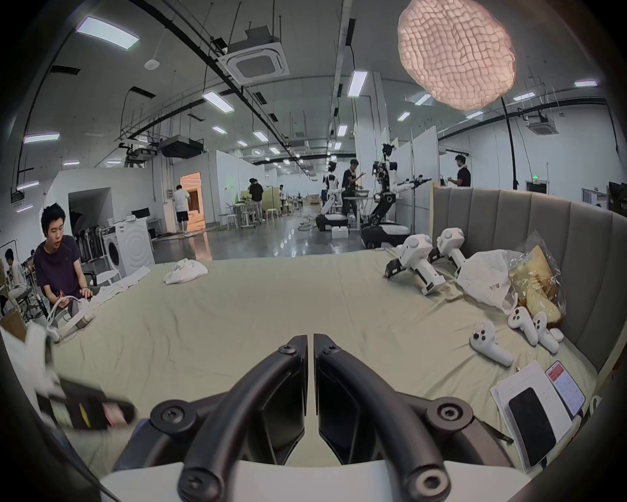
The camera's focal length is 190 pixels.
Say whether the point at (191, 140) sits closer to the lens than the point at (434, 218) does.
1. Yes 2. No

2

The point at (237, 227) is less than 8.9 m from camera, true?
1. No 2. Yes

2

I want to know how far the point at (208, 355) is from the camera.
1. 0.4 m 2. 0.2 m

1

At what distance from the camera does the point at (440, 267) appear?
1. 0.7 m 2. 1.1 m

1

How far off is the point at (298, 140) from whoever took this picture?
1. 6.8 m 2. 12.6 m 3. 23.0 m 4. 42.3 m

1

need distance the point at (237, 227) to the point at (191, 140)
1. 6.2 m 2. 10.3 m 3. 3.8 m 4. 17.1 m

3

